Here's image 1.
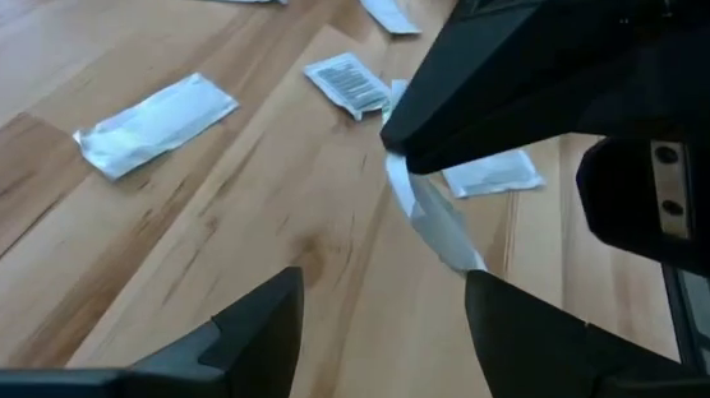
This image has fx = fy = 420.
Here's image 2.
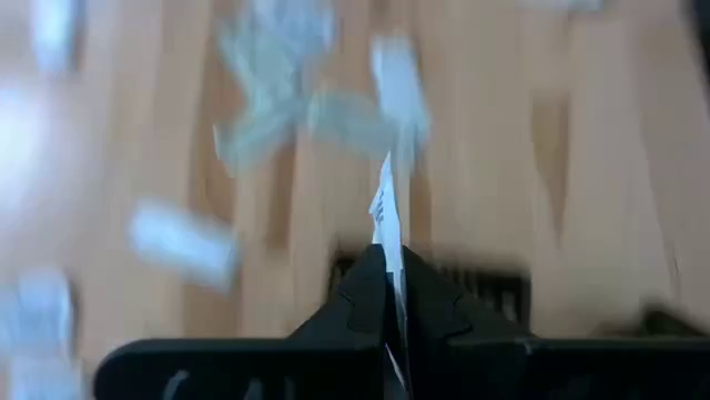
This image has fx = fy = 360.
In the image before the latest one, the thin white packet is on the left.
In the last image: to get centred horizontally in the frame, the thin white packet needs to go right.
